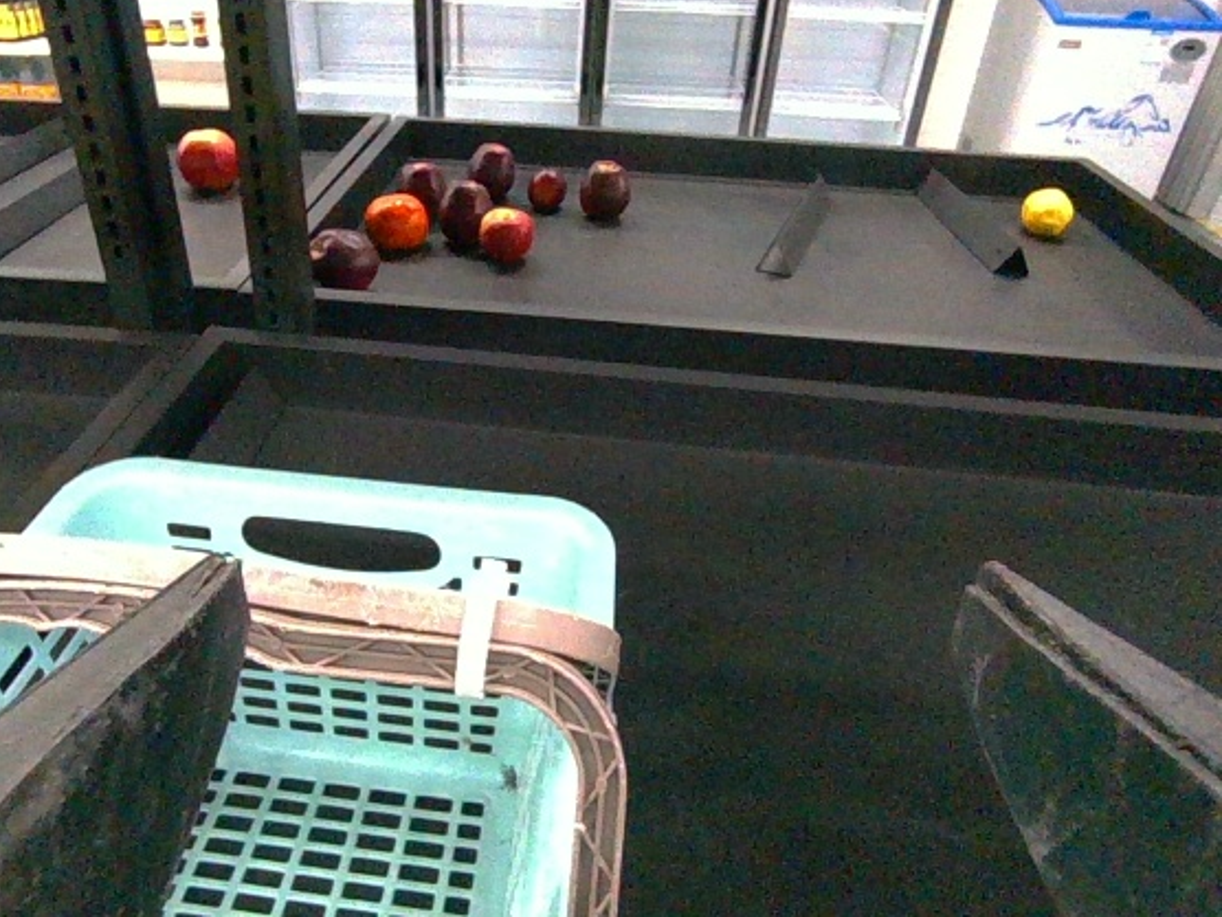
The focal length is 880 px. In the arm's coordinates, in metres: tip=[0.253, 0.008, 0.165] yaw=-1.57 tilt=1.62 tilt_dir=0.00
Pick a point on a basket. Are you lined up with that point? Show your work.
Basket: at (392, 524)
Going straight down, the gripper lands: below the image
Error right in the image ~ -0.066 m
Error up in the image ~ 0.295 m
Image right, in the arm's axes = (cos(yaw), sin(yaw)) = (cos(-1.57), sin(-1.57)) = (0.001, -1.000)
Image up, in the arm's axes = (-sin(yaw), cos(yaw)) = (1.000, 0.001)
Move = error right * image right + error up * image up = -0.066 * (0.001, -1.000) + 0.295 * (1.000, 0.001) = (0.295, 0.066) m
Target = tip + move = (0.253, 0.008) + (0.295, 0.066) = (0.548, 0.074) m
Distance to move = sqrt(0.295**2 + 0.066**2) = 0.302 m
Lined up (within 0.02 m)? 0.302 >= 0.02, so no
